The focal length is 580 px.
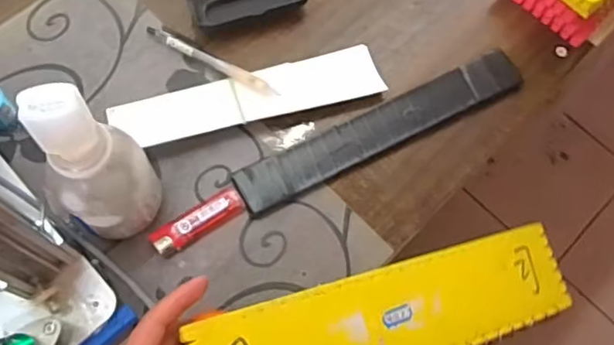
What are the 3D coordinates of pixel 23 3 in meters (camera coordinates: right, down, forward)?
(-0.274, -0.163, 0.560)

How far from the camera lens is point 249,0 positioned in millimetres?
560

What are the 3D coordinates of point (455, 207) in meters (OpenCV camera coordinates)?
(0.314, 0.075, 1.230)

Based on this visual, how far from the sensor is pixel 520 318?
1.667 feet

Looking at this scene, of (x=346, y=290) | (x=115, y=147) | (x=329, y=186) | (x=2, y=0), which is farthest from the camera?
(x=2, y=0)

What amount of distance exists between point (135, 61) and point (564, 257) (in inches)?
39.14

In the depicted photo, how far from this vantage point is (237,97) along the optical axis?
51.3cm

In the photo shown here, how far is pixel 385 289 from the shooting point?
0.460m

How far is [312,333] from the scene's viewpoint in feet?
1.397

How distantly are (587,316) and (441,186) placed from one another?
718 mm

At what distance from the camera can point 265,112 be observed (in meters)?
0.509

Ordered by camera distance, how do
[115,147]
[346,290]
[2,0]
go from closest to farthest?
[115,147], [346,290], [2,0]

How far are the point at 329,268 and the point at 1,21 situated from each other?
0.387 m

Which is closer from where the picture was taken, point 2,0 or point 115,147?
point 115,147

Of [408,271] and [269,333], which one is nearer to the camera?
[269,333]

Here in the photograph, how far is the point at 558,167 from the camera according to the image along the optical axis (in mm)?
1236

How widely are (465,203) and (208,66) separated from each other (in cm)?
83.5

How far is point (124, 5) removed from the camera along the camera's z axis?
22.09 inches

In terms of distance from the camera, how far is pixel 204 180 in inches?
19.67

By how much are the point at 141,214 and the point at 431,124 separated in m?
0.261

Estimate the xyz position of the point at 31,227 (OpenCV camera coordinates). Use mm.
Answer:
(-187, 37, 392)

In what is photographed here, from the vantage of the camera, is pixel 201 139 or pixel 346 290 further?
pixel 201 139

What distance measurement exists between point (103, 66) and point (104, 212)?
187 millimetres
